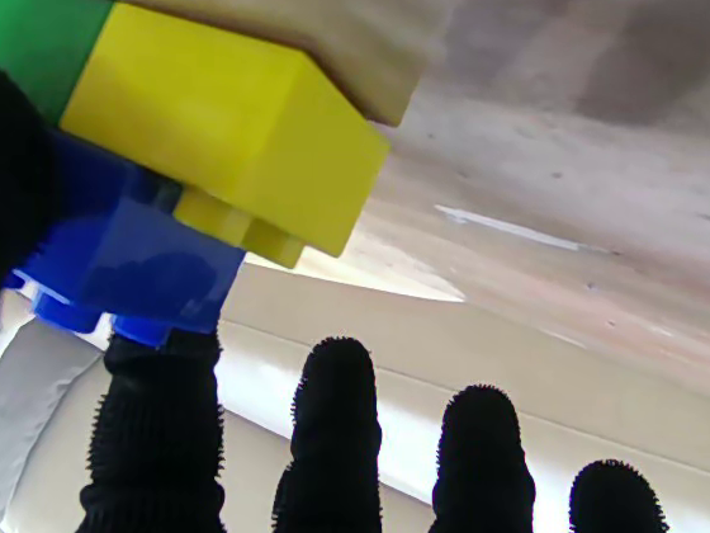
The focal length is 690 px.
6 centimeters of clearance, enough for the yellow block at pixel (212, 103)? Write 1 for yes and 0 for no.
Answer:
1
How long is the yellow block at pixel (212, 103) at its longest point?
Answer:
4.1 centimeters
